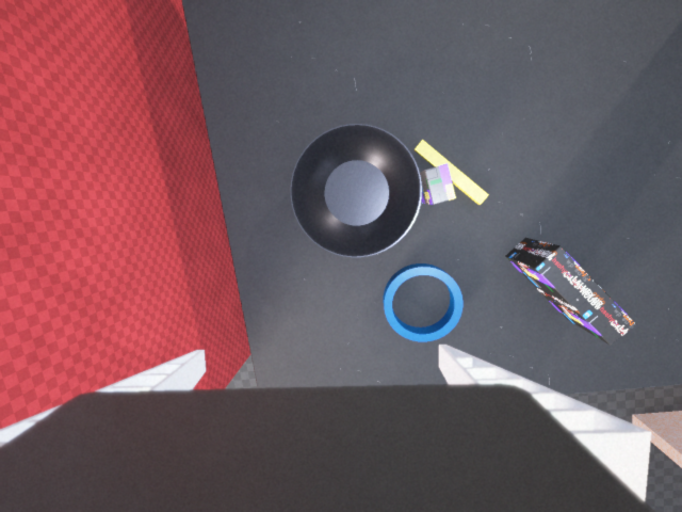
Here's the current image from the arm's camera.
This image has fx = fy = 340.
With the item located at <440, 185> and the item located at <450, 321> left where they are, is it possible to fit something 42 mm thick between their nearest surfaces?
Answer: Yes
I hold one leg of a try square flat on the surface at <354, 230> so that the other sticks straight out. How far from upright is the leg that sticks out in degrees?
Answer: 41
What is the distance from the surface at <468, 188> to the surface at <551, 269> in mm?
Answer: 128
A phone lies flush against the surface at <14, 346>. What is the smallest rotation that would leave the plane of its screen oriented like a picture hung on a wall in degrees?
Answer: 0
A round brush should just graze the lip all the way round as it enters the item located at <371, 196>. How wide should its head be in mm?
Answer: 141
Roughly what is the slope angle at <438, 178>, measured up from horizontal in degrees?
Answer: 0
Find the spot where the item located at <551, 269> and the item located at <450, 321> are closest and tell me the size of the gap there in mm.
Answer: 70
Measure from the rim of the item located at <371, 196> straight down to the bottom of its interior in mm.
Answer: 48
